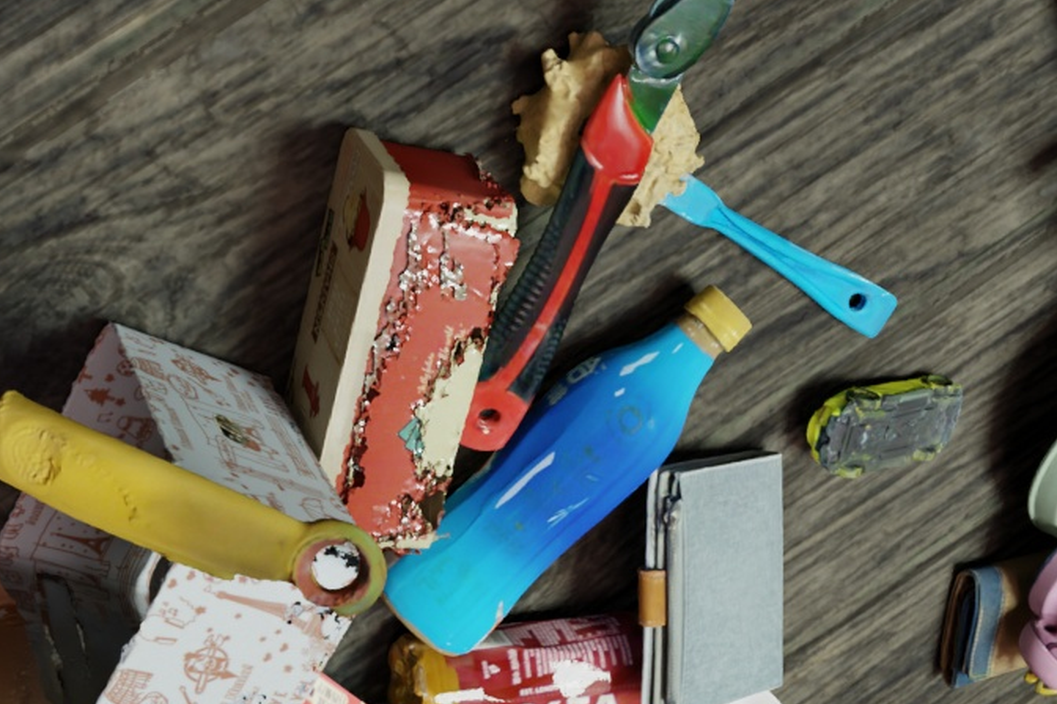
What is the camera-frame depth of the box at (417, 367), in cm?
62.4
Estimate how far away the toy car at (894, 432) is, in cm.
79.2
